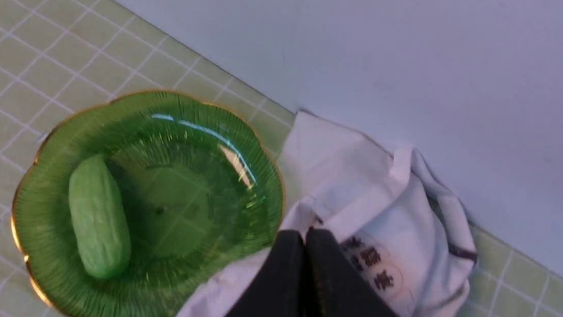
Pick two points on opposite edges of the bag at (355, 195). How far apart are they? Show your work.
Real span ≈ 23.8 cm
Edge pixels: (285, 143), (467, 277)
Span in pixels = √((467 - 285)² + (277 - 143)²) = 226 px
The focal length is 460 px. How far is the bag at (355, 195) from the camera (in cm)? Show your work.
Depth = focal length × real span / span in pixels = 460 × 23.8 / 226 = 48.4 cm
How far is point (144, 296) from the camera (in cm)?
43.8
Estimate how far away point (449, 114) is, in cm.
40.8
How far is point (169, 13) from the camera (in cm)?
53.4
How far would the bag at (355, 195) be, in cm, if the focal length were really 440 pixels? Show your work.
Depth = focal length × real span / span in pixels = 440 × 23.8 / 226 = 46.3 cm
